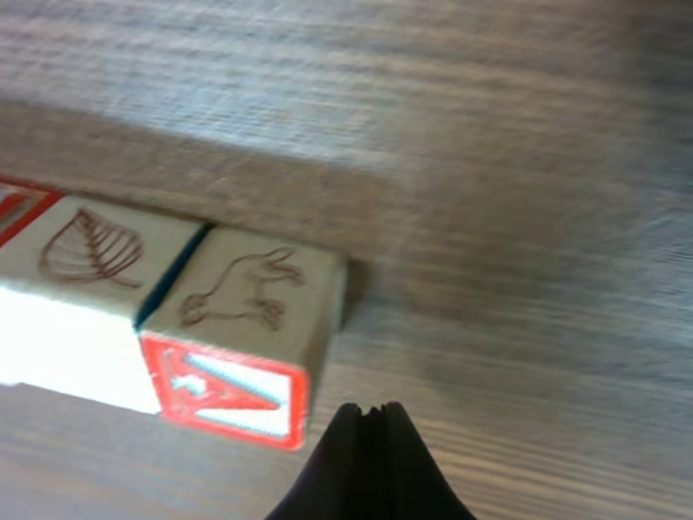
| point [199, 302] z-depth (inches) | 3 |
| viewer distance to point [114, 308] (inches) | 3 |
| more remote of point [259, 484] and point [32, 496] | point [32, 496] |
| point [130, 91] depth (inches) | 3 |
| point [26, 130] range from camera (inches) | 4 |
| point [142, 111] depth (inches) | 3 |
